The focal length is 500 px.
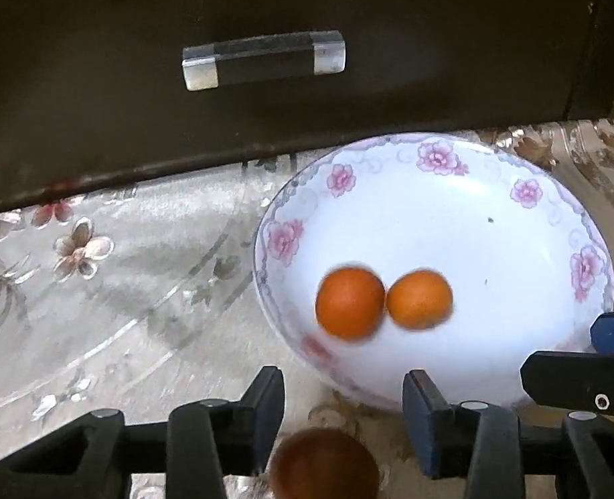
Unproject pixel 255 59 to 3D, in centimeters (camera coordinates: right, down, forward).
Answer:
(-2.8, -10.0, 25.1)

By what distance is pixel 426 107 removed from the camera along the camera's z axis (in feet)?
1.014

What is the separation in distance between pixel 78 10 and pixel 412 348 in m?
0.244

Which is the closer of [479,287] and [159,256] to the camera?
[479,287]

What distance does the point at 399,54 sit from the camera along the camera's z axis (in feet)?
0.916

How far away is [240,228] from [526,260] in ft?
0.530

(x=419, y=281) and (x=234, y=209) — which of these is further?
(x=234, y=209)

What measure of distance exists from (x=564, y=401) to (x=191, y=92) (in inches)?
9.63

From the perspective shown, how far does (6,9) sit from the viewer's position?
0.689 feet

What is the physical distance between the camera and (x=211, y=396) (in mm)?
221

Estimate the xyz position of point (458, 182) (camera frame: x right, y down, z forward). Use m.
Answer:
(0.090, -0.040, 0.287)

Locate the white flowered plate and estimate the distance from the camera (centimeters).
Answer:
(475, 228), 27.1 centimeters

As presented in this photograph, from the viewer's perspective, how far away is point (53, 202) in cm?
29.7

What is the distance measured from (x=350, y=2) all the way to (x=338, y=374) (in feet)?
0.640

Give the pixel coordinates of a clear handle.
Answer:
(264, 59)

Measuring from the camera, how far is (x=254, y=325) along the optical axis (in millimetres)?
247

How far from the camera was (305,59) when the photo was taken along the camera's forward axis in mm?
255

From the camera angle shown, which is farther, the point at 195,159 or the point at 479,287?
the point at 195,159

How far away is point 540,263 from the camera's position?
0.249 meters

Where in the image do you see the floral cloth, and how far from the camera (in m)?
[73, 282], 0.265 m
